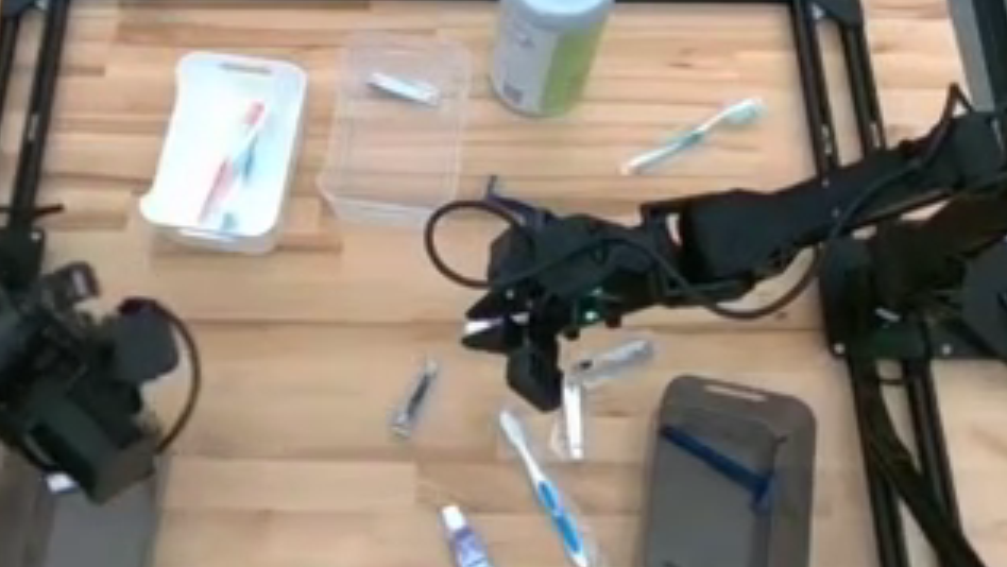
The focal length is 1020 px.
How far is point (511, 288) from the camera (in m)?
0.804
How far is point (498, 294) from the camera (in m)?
0.912
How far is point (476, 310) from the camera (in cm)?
93.0
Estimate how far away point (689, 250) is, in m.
0.775
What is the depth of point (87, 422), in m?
0.667
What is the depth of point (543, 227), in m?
0.904
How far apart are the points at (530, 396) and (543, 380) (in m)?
0.017
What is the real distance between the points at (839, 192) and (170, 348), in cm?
50.7
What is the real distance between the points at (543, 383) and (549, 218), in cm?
16.2
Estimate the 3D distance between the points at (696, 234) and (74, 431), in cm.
46.5
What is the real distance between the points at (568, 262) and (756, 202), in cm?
14.6
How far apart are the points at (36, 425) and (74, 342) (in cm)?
6.0
